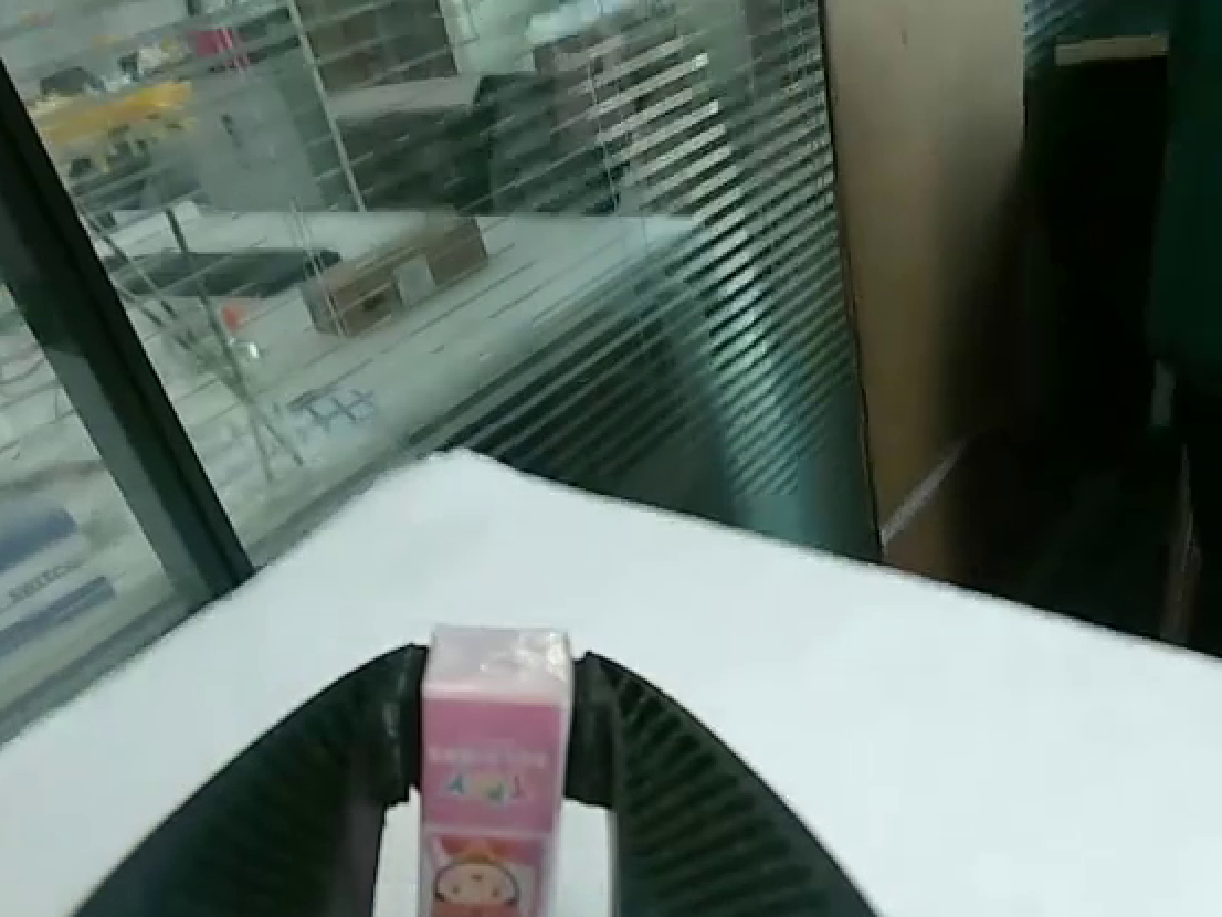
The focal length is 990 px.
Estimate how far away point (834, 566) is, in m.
0.536
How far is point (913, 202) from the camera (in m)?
1.226
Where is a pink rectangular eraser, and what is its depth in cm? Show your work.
Location: (485, 840)
Endpoints: (420, 843), (555, 847)
Span in pixels = √((555 − 420)² + (847 − 843)²) = 135 px
Real span ≈ 1.7 cm
Distance = focal length × real span ÷ span in pixels = 990 × 1.7 ÷ 135 = 12.5 cm
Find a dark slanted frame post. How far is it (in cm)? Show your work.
Location: (49, 290)
Endpoints: (20, 307), (100, 264)
Span in pixels = √((100 − 20)² + (307 − 264)²) = 91 px
Real span ≈ 5.6 cm
Distance = focal length × real span ÷ span in pixels = 990 × 5.6 ÷ 91 = 60.9 cm
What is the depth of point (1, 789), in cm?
56.0
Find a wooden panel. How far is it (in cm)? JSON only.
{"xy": [922, 241], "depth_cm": 126.5}
